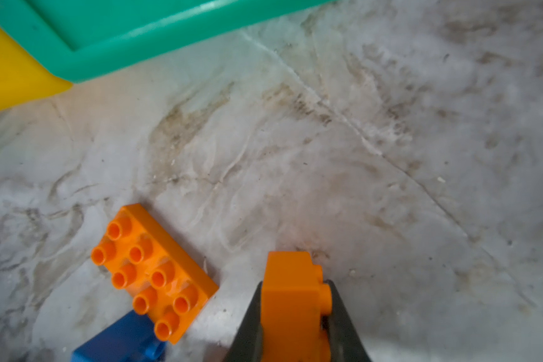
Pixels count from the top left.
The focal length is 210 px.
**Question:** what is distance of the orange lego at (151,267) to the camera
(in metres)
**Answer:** 0.11 metres

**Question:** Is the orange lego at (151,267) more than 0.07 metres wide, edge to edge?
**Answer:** no

